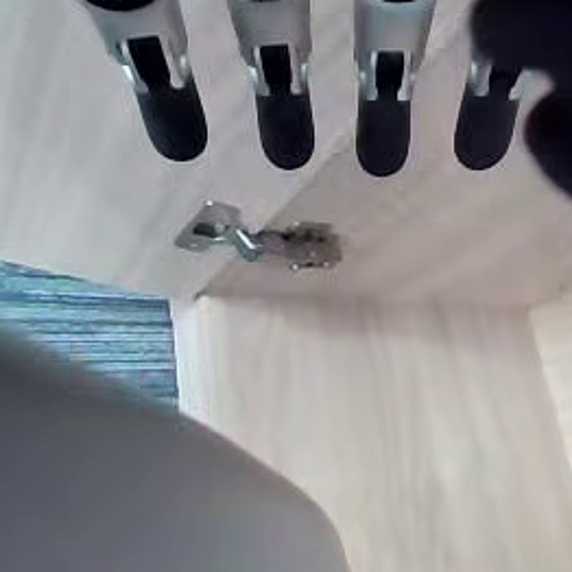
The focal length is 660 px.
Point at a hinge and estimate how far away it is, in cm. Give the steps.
Position in the image: (308, 245)
Edges: (187, 223), (340, 251)
Size in the image = √((340 - 187)² + (251 - 223)²) = 156 px
Actual size ≈ 9.8 cm
Depth = focal length × actual size / size in the image = 660 × 9.8 / 156 = 41.5 cm
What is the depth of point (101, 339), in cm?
50.5
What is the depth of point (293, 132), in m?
0.178
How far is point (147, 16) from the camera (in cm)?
12.8
